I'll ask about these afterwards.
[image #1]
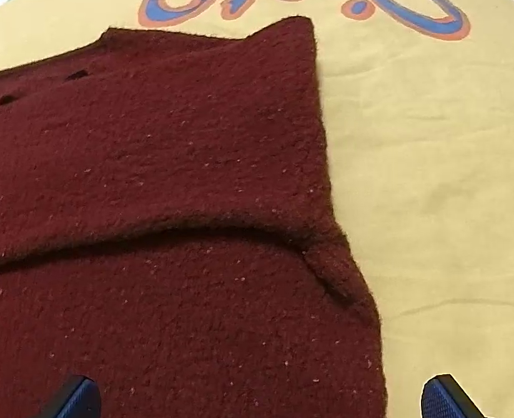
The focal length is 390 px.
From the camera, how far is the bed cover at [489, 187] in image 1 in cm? 22.5 cm
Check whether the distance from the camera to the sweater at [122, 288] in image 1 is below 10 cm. no
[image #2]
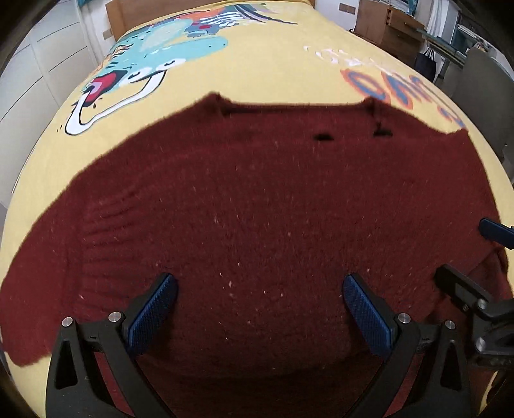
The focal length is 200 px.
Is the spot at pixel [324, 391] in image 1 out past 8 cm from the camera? yes
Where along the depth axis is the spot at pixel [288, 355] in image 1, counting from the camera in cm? 16.7 cm
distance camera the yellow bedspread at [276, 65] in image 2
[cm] 22.2 cm
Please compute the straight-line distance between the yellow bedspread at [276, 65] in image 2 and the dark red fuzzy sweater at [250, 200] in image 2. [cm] 23.6 cm
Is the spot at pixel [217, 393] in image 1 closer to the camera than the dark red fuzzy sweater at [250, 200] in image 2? no
